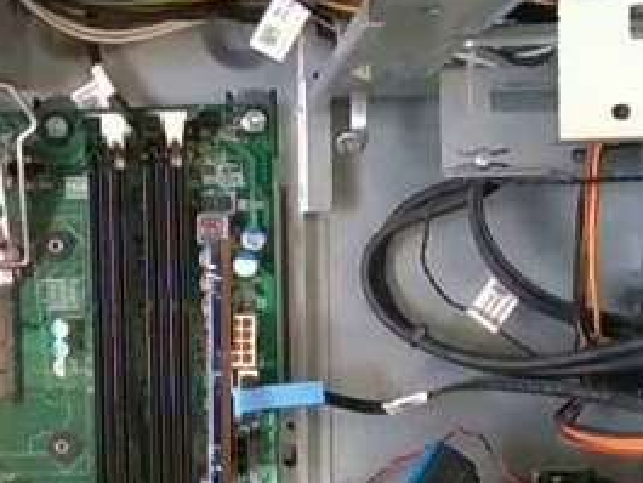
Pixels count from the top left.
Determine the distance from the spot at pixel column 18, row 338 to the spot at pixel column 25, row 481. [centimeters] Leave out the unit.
5.4

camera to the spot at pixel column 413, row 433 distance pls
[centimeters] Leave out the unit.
37.3

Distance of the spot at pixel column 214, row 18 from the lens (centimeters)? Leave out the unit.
35.4

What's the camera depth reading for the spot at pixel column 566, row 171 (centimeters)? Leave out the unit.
32.1

